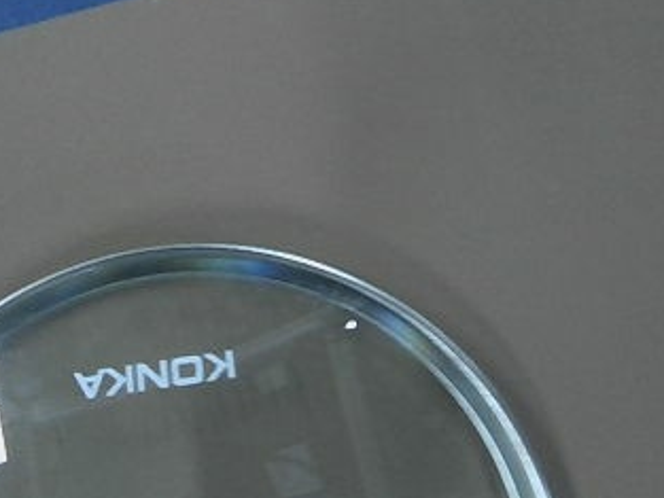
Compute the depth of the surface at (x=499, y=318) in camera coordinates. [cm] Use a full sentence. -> The surface at (x=499, y=318) has a depth from the camera of 25 cm.
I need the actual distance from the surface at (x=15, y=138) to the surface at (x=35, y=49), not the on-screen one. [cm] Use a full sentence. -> Between the surface at (x=15, y=138) and the surface at (x=35, y=49), the distance is 2 cm.
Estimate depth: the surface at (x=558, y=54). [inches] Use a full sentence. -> The camera is separated from the surface at (x=558, y=54) by 10 in.
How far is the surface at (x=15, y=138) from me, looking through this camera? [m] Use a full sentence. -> In camera coordinates, the surface at (x=15, y=138) has a depth of 0.24 m.
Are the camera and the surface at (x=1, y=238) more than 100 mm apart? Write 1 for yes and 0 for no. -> 1
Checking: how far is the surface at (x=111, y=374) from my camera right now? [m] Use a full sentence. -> The surface at (x=111, y=374) has a depth from the camera of 0.24 m.
